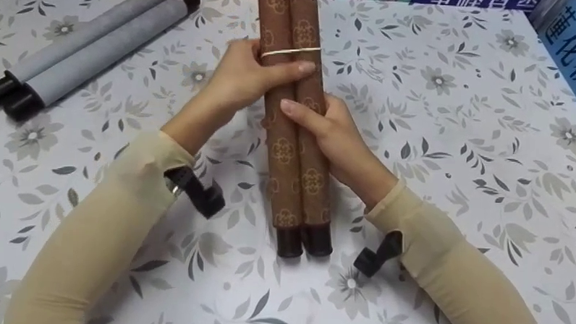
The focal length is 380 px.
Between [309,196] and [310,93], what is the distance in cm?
12.1

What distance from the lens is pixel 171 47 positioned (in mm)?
646

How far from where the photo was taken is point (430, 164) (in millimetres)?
599

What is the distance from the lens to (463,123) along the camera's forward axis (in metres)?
0.654

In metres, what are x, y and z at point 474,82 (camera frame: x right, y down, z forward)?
(0.336, -0.146, 0.713)

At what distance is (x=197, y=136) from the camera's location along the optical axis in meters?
0.379

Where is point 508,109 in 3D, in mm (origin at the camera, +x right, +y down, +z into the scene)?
(382, -92, 689)

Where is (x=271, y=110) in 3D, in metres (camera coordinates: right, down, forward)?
(-0.020, -0.060, 0.441)

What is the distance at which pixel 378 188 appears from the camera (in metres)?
0.435

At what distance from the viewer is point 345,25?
0.741 m

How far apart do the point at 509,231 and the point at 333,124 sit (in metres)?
0.316

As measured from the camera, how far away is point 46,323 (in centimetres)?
31.0

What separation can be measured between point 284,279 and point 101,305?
211 millimetres

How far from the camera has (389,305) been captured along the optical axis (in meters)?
0.475

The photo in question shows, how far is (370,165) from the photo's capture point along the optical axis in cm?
43.2

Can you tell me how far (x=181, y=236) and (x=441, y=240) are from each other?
0.302 meters

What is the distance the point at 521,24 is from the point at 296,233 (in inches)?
27.85

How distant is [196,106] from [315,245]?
0.226 meters
